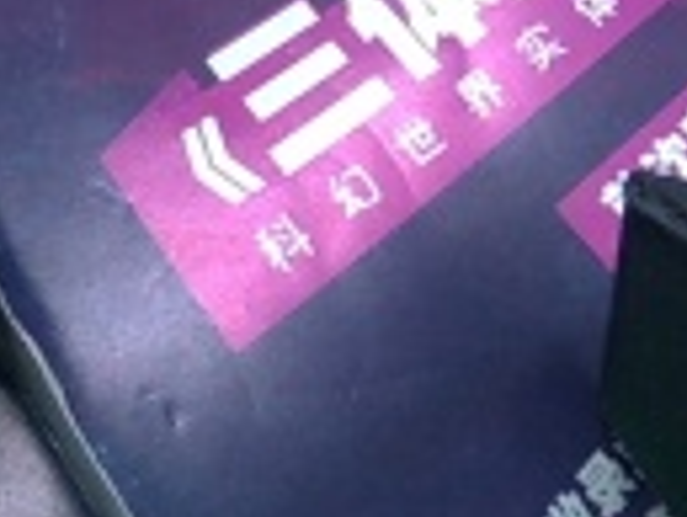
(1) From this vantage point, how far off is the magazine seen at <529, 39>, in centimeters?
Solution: 12.4
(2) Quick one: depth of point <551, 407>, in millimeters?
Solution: 96
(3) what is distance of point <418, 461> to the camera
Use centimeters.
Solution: 9.9
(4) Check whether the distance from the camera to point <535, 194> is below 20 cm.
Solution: Yes
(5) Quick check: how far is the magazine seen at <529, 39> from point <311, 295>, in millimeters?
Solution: 44
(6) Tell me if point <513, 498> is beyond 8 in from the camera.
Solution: No
